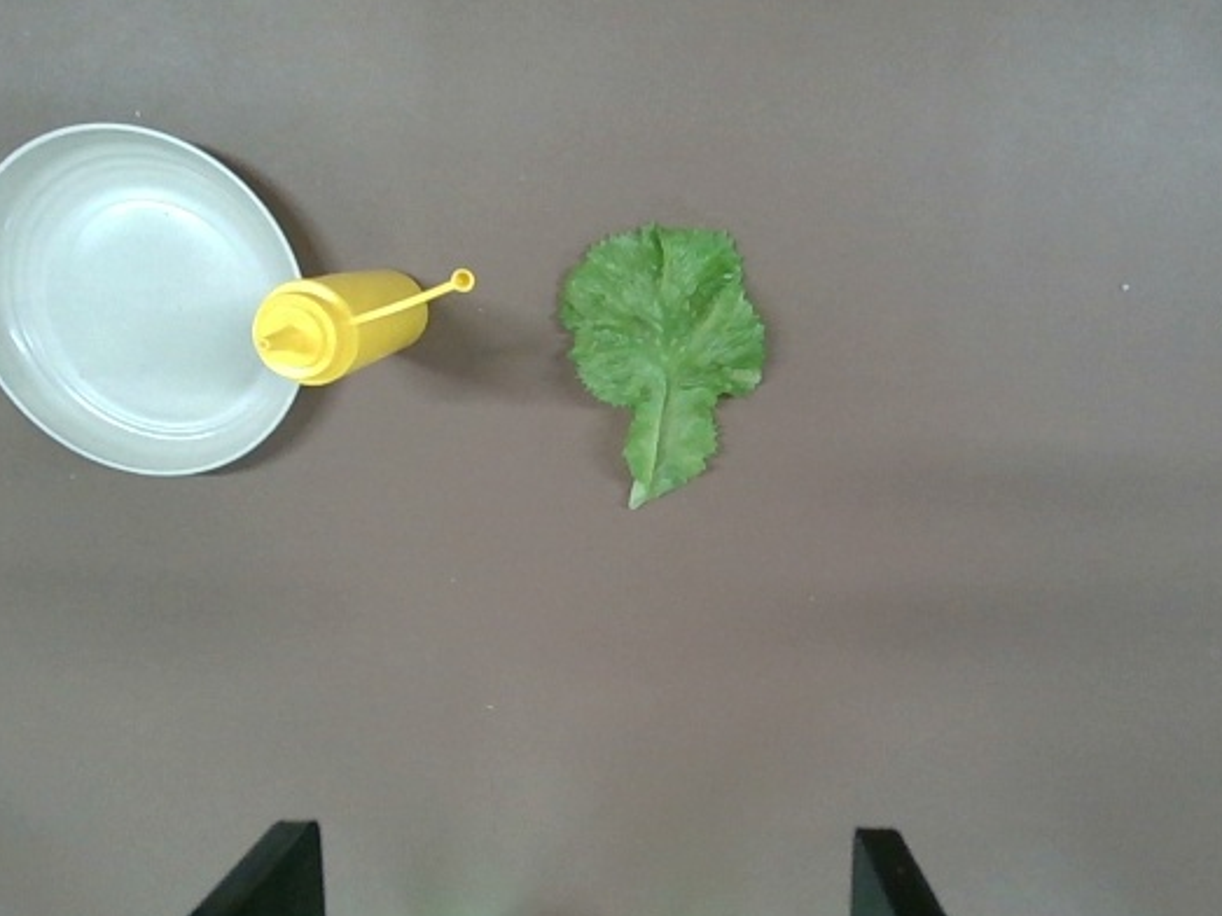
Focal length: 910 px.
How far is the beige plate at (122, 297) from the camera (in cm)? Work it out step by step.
True size ≈ 20.2 cm
Edges: (128, 125), (128, 470)
Apparent size = 470 − 125 = 345 px
Distance from the camera = focal length × true size ÷ apparent size = 910 × 20.2 ÷ 345 = 53.3 cm
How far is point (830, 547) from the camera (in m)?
0.589
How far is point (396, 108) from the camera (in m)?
0.509
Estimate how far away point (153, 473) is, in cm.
55.9
